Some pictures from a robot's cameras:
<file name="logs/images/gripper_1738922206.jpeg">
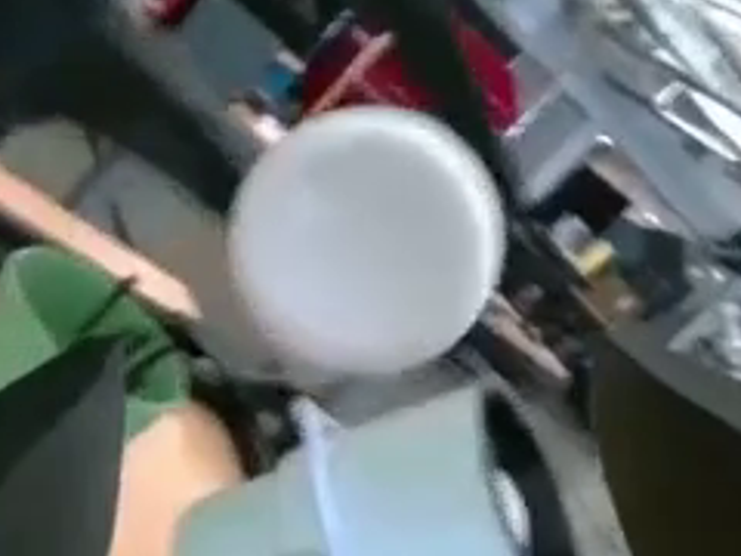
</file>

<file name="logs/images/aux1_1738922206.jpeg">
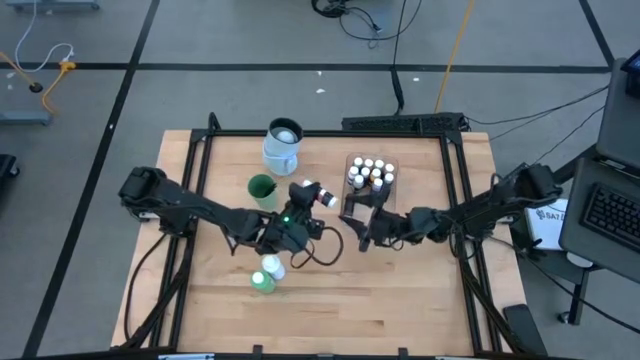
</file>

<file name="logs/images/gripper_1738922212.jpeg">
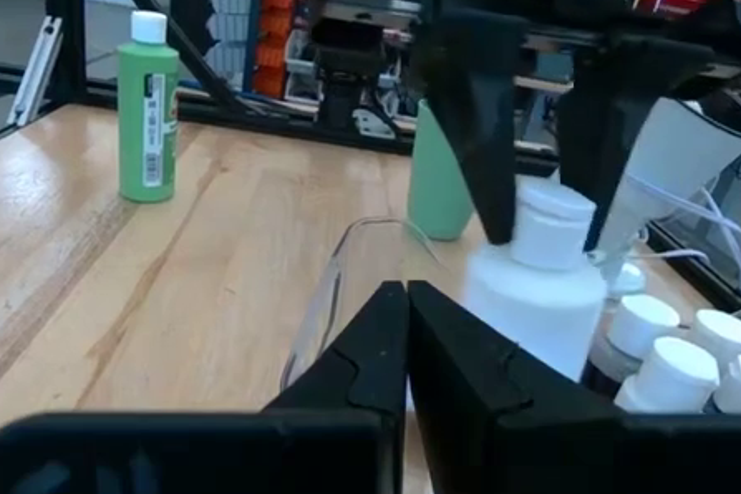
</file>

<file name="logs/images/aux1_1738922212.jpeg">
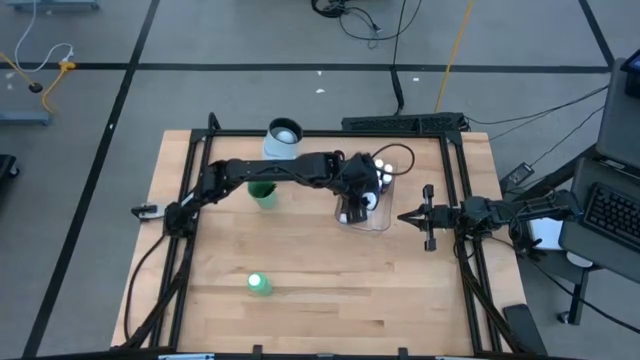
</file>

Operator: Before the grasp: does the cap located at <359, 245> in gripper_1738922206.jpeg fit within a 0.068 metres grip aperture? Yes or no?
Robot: yes
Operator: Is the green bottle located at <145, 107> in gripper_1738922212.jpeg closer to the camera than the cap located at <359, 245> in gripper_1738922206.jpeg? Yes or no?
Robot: no
